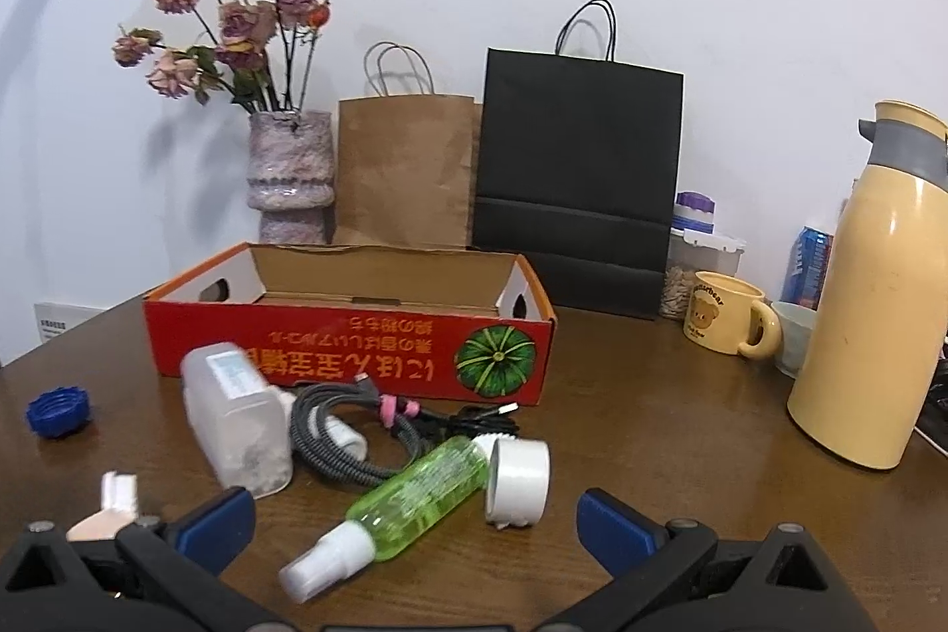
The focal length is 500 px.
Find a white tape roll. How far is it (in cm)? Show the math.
Pixel: (517, 480)
Edge pixels: (513, 527), (523, 439)
Size in the image = sqrt((523 - 513)^2 + (527 - 439)^2) = 89 px
Real size ≈ 4.7 cm
Depth = focal length * real size / size in the image = 500 * 4.7 / 89 = 26.4 cm
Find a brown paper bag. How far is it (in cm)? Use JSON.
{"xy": [407, 171], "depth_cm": 66.3}
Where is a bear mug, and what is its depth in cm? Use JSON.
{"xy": [726, 321], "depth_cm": 50.0}
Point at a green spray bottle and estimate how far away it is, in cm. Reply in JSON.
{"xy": [414, 504], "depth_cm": 23.8}
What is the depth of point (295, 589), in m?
0.198
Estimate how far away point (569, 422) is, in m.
0.365
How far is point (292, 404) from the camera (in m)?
0.295
